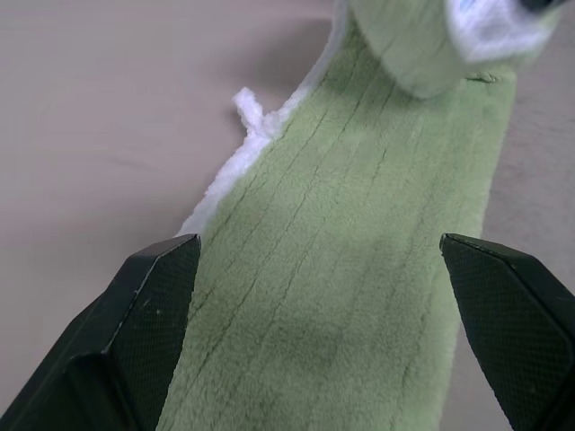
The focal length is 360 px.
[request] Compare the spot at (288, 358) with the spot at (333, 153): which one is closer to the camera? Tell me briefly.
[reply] The spot at (288, 358) is closer.
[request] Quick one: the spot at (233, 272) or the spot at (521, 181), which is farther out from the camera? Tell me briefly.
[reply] The spot at (521, 181) sits farther back.
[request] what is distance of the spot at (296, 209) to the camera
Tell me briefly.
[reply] The spot at (296, 209) sits about 14.8 cm away.
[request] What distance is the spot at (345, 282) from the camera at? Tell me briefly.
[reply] 13.0 cm.
